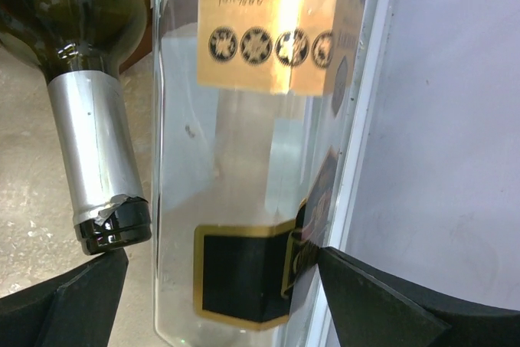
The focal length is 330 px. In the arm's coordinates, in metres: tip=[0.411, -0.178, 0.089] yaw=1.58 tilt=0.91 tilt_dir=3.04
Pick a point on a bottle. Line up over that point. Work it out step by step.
Bottle: pixel (69, 27)
Where the gripper would land: (206, 246)
Offset right in the image ≈ -0.056 m
Offset up in the image ≈ 0.078 m
Image right, in the arm's axes = (cos(yaw), sin(yaw)) = (cos(1.58), sin(1.58)) = (-0.009, 1.000)
Image up, in the arm's axes = (-sin(yaw), cos(yaw)) = (-1.000, -0.009)
Move = offset right * image right + offset up * image up = -0.056 * (-0.009, 1.000) + 0.078 * (-1.000, -0.009) = (-0.077, -0.057) m
Goal = tip + move = (0.411, -0.178) + (-0.077, -0.057) = (0.334, -0.235) m
Distance to move = sqrt((-0.077)^2 + (-0.057)^2) = 0.096 m
Lined up already (within 0.02 m)? 0.096 >= 0.02, so no
